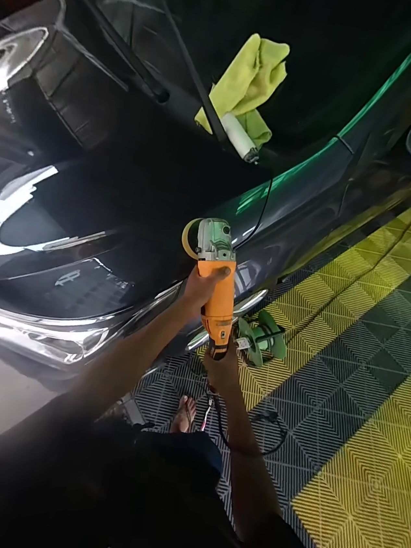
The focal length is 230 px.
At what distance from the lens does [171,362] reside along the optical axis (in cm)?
131.3

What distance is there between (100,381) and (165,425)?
101.2 centimetres

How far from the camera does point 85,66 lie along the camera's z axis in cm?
188.4

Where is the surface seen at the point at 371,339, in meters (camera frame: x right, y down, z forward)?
(0.991, 0.389, 1.397)

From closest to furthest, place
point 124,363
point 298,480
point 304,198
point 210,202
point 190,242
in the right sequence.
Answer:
point 124,363, point 190,242, point 210,202, point 304,198, point 298,480

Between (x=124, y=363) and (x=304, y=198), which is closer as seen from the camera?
(x=124, y=363)

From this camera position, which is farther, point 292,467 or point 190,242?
point 292,467

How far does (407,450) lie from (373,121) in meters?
1.472

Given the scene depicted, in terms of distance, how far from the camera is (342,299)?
1.554 meters

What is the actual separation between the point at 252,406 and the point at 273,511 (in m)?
0.969

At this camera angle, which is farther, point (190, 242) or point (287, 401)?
point (287, 401)

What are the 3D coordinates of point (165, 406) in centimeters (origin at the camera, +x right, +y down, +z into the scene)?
(-21.1, 69.4, 122.2)

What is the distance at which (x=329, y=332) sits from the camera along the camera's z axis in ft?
4.695

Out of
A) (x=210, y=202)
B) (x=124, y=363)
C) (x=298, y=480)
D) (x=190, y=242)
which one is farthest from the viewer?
(x=298, y=480)

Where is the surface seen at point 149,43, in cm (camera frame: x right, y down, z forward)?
(-30.9, -127.5, 129.4)

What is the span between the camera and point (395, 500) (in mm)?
1071

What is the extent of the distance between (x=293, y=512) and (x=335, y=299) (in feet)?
3.720

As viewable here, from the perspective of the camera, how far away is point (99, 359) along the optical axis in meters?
0.371

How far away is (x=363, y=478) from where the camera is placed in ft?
3.652

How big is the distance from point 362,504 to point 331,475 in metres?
0.147

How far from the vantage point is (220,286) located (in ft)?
1.612

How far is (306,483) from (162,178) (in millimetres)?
1766

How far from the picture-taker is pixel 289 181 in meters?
0.815
